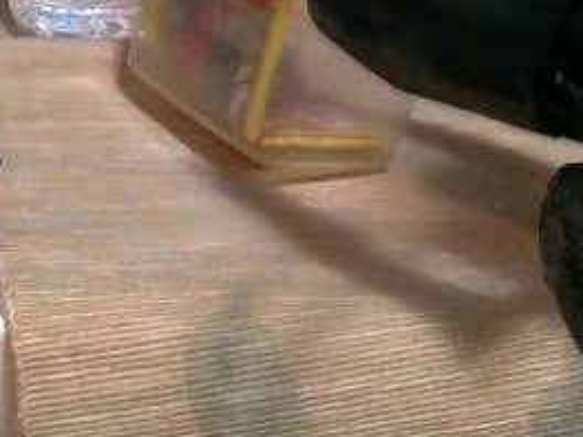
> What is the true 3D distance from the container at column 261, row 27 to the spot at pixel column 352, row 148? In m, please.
Somewhere around 0.043 m.
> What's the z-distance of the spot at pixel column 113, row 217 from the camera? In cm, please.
21.4 cm from the camera.
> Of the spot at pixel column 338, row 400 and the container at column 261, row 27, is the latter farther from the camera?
Yes
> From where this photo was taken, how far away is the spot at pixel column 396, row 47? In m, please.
Depth: 0.174 m.
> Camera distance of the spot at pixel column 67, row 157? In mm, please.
About 238 mm.
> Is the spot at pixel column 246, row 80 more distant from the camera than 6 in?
Yes
